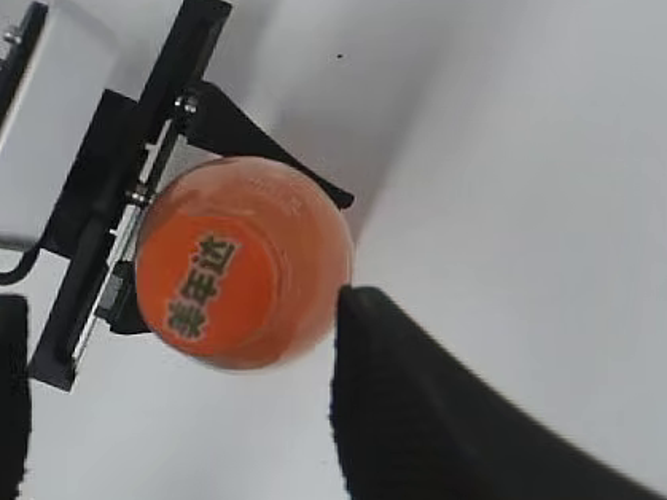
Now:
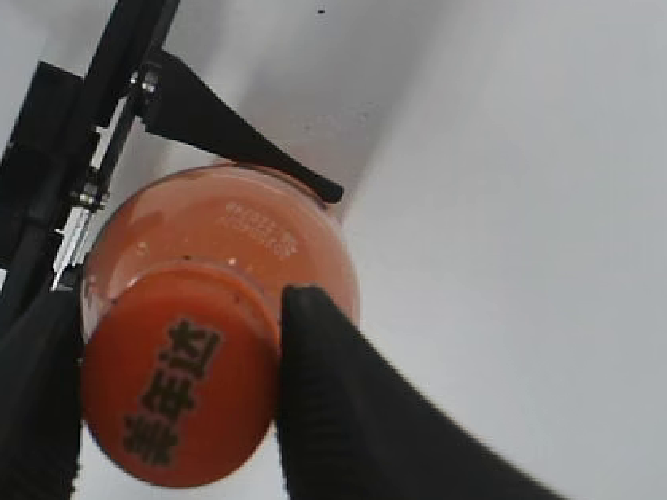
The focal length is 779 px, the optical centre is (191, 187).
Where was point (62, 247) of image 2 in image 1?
[115, 246]
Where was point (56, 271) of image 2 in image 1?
[109, 265]
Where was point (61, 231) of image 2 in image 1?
[114, 231]
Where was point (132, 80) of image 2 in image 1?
[177, 103]
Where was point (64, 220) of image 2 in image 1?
[119, 217]
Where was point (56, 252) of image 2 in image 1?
[109, 250]
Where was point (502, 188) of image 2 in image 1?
[501, 209]
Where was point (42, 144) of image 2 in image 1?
[104, 152]
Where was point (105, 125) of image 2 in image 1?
[154, 142]
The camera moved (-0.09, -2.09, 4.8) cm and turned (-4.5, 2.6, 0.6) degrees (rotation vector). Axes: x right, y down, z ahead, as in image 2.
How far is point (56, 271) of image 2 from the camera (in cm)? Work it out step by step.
Match in image 1: (109, 265)
Lens distortion: small
With the camera's turn undone = (109, 265) rotated by (4.5, -2.6, -0.6) degrees = (74, 205)
Parallax in y = 205 − 271 = -66 px
Pixels from centre = 205 − 187 = 18 px
Depth = (focal length × move down − pixels from centre × move ahead) ÷ parallax = (779 × (-2.09) − 18 × 4.8) ÷ (-66) = (-1628.11 − 86.4) ÷ (-66) = -1714.51 ÷ (-66) = 26.0 cm
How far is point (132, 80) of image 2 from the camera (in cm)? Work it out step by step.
Match in image 1: (177, 103)
Lens distortion: small
With the camera's turn undone = (177, 103) rotated by (4.5, -2.6, -0.6) degrees = (140, 41)
Parallax in y = 41 − 80 = -39 px
Pixels from centre = 41 − 187 = -146 px
Depth = (focal length × move down − pixels from centre × move ahead) ÷ parallax = (779 × (-2.09) − (-146) × 4.8) ÷ (-39) = (-1628.11 − (-700.8)) ÷ (-39) = -927.31 ÷ (-39) = 23.8 cm
